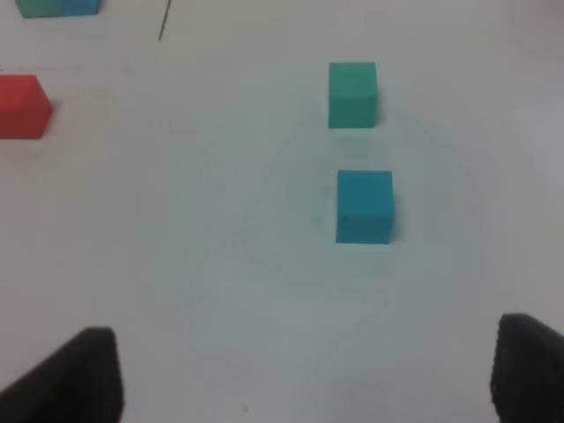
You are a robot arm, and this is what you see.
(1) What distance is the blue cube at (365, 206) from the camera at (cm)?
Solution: 38
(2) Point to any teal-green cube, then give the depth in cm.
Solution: (353, 95), 44 centimeters
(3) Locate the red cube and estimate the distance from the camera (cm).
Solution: (21, 107), 46 centimeters
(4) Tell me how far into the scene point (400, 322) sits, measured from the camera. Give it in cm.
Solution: 36
